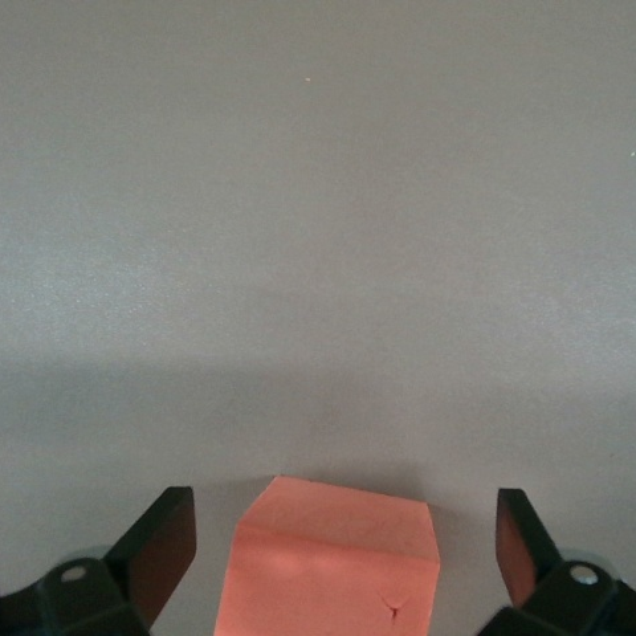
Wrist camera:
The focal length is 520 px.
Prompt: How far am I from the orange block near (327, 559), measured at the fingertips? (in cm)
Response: approx. 2.0cm

